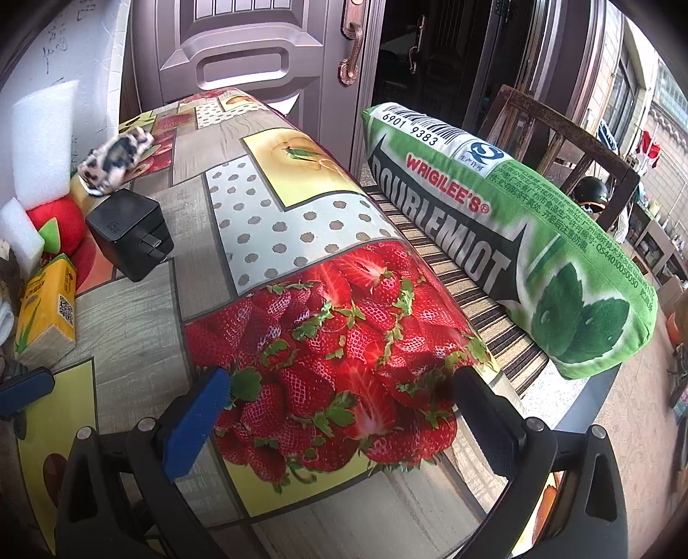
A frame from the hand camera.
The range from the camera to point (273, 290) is 14 cm.
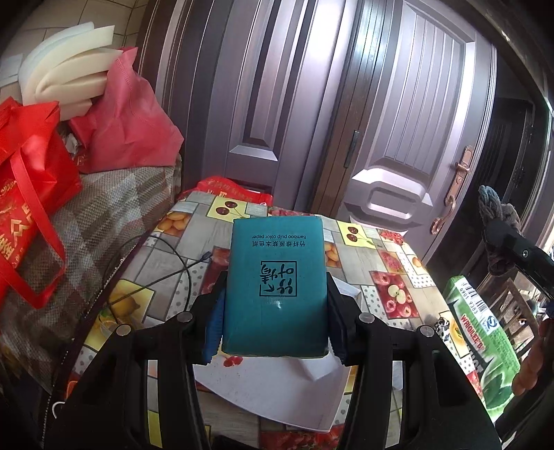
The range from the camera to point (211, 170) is 91 cm.
